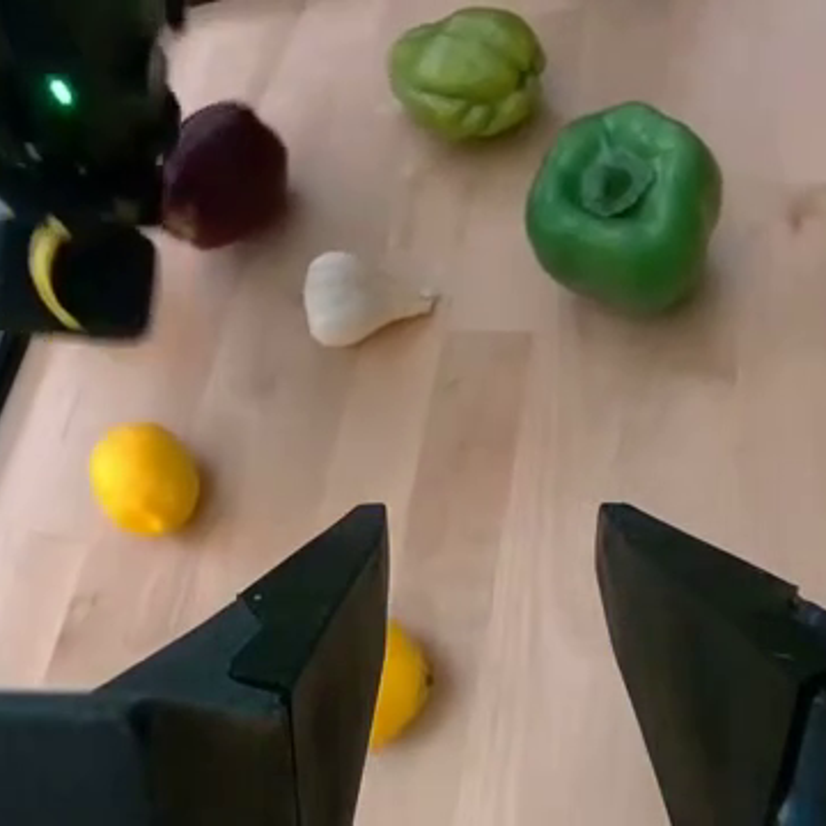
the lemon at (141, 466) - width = 5.1 cm
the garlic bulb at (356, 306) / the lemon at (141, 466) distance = 13.4 cm
